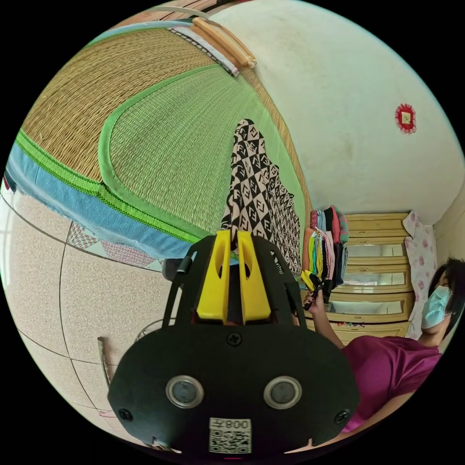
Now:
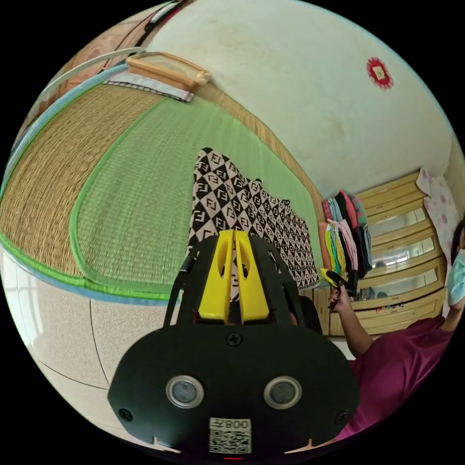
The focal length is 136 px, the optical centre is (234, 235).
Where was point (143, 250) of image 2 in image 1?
[180, 181]
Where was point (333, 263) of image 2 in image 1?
[311, 267]
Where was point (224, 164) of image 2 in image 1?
[258, 139]
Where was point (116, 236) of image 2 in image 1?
[156, 154]
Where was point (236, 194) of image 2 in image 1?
[262, 170]
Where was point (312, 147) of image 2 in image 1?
[319, 159]
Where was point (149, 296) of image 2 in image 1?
[174, 232]
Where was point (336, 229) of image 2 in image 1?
[321, 238]
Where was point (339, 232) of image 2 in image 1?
[322, 241]
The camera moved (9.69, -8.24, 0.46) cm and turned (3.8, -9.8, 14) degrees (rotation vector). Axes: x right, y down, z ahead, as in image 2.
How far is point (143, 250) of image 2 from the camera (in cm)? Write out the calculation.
Same point in image 1: (180, 181)
Lens distortion: too large to triangulate
Depth by eye ≈ 21.6 cm
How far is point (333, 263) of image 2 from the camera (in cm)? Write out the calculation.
Same point in image 1: (311, 267)
Lens distortion: too large to triangulate
Depth by eye ≈ 87.8 cm
